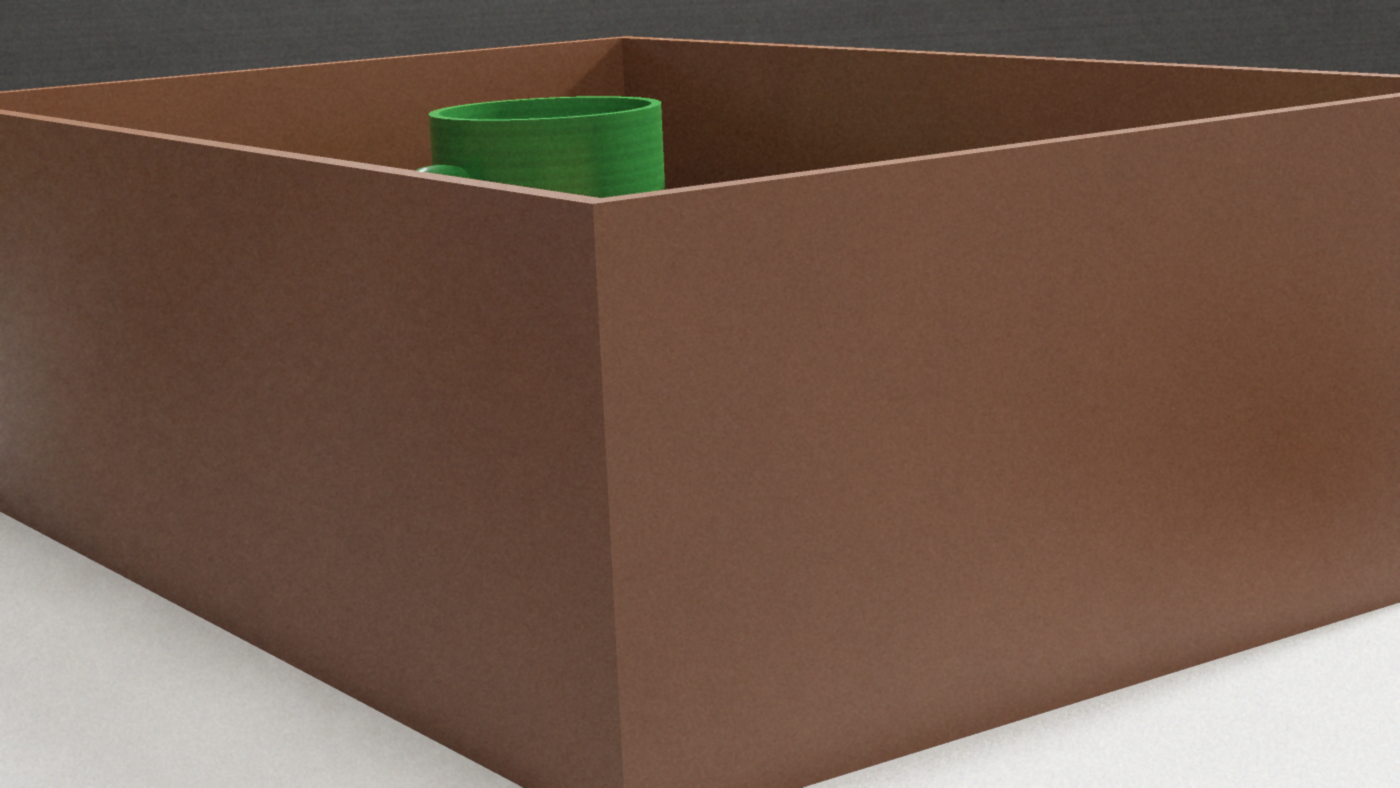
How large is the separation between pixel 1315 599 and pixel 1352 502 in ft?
0.079

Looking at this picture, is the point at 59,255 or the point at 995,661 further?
the point at 59,255

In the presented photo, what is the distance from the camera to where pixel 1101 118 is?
0.684 m

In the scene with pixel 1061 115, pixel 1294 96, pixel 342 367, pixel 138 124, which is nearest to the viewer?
pixel 342 367

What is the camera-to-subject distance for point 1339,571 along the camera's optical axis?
56.5 centimetres

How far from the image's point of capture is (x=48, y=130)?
644 millimetres

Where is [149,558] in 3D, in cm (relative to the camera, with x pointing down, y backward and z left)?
(4.3, -63.3, 14.3)

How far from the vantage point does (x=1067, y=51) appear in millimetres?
1186

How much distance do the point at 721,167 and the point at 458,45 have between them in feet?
1.097

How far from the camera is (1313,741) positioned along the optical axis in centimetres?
49.2

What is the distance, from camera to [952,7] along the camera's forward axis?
117.2 centimetres

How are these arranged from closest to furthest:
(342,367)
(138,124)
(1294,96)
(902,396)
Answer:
(902,396), (342,367), (1294,96), (138,124)

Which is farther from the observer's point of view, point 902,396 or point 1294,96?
point 1294,96

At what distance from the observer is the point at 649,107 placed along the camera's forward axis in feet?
2.476

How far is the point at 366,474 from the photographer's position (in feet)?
1.711

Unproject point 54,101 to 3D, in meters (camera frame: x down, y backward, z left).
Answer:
(-0.091, -0.757, 0.200)

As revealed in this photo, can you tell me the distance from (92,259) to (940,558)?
25.8 cm

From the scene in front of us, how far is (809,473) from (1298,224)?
5.58 inches

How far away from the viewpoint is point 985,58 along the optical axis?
719mm

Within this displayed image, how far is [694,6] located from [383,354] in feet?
2.204

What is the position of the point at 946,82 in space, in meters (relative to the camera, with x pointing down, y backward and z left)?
(-0.094, -0.735, -0.074)

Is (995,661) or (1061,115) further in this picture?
(1061,115)

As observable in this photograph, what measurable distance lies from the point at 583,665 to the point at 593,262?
0.258 feet
